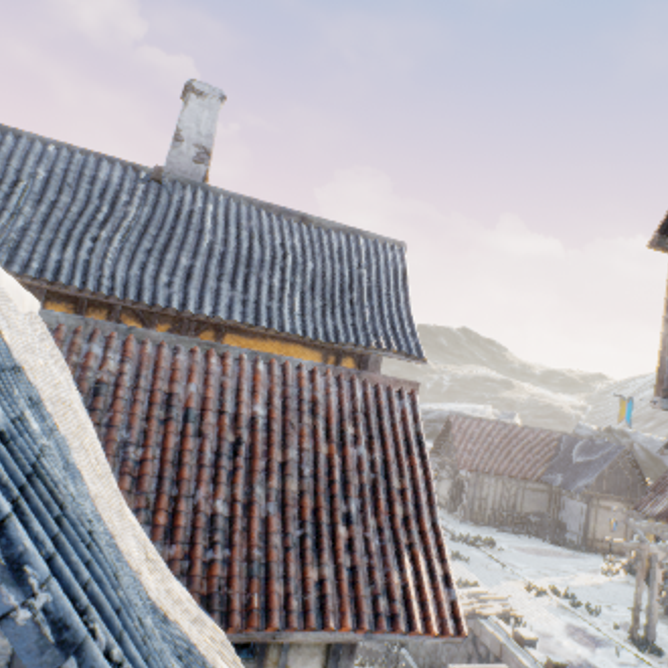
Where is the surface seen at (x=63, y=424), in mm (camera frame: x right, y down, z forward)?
(-1813, 605, 4725)

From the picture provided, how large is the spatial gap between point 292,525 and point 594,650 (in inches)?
578

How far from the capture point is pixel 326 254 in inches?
594

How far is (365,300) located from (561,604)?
1507 cm

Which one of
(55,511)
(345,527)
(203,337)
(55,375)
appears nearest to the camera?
(55,511)

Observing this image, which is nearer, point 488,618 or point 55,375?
point 55,375

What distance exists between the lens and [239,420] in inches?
349

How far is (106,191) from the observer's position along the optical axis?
44.8 ft

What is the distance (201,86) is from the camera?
15.1 metres

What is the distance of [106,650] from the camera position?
6.65 ft

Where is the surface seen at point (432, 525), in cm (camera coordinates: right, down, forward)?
(140, 263, 896)

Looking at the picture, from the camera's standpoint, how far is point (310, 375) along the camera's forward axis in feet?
32.4

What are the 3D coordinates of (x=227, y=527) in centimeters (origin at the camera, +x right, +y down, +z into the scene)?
(-119, 225, 791)

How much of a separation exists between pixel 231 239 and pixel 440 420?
153 feet

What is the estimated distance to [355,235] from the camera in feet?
52.5

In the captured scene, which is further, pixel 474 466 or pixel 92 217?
pixel 474 466

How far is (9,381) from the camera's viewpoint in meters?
3.07

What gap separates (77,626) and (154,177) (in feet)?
44.0

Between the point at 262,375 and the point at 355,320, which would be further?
the point at 355,320

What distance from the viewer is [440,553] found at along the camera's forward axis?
8672mm

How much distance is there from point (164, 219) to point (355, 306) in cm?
436

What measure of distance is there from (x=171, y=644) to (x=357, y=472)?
5.41 m

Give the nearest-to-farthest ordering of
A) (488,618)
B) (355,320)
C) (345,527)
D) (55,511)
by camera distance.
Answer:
(55,511), (345,527), (355,320), (488,618)
